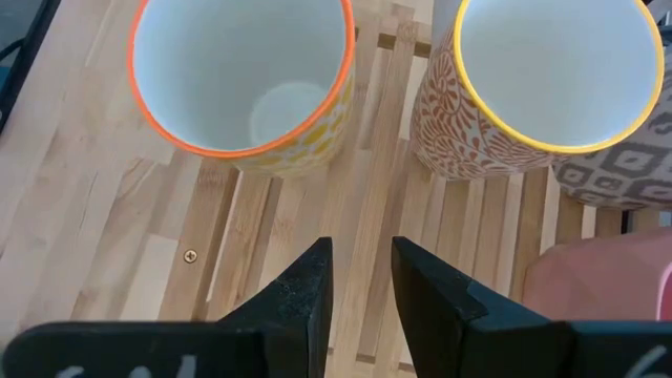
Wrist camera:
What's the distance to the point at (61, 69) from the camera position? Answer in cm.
39.7
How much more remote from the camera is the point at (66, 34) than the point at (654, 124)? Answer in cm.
25.2
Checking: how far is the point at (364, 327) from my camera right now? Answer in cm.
21.8
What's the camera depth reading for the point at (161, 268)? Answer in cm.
37.3
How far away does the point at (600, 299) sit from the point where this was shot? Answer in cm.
14.9
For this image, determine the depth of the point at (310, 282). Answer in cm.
7.4
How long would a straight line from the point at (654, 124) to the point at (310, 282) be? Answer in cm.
17.6
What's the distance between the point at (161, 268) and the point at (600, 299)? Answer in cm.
38.1
